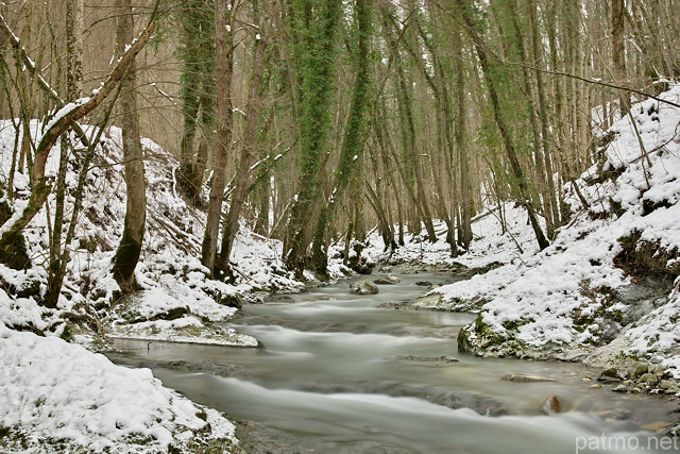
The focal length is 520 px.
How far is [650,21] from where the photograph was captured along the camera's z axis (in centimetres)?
933

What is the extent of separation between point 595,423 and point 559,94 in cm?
1369

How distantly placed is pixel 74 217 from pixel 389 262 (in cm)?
2154

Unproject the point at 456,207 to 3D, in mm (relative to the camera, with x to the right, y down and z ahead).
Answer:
(5512, -906, 24688)

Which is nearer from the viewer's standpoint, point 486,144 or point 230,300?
point 230,300

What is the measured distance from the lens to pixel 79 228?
31.0 ft

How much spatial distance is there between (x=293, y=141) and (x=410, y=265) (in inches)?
434

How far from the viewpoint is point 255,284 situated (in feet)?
45.4

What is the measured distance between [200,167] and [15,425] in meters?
12.0

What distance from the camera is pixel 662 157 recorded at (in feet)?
26.5

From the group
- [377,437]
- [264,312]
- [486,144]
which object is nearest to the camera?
[377,437]

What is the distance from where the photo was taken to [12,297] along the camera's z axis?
5844 mm

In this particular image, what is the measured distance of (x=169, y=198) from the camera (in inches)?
560

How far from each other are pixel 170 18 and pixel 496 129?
9.09 m

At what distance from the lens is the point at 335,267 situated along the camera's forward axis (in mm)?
20562

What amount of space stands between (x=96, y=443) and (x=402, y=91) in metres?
24.9

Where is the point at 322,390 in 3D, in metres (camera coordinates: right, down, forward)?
(-0.21, 2.00, 6.36)

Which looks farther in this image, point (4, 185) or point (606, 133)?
point (606, 133)

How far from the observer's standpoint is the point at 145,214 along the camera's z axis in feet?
30.5

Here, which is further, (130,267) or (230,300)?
(230,300)

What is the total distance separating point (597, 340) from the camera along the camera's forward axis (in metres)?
6.93

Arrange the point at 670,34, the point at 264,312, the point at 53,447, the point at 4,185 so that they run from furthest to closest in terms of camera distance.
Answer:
1. the point at 264,312
2. the point at 670,34
3. the point at 4,185
4. the point at 53,447

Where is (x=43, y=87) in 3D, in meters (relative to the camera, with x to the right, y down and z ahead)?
(-3.42, -1.60, 6.00)
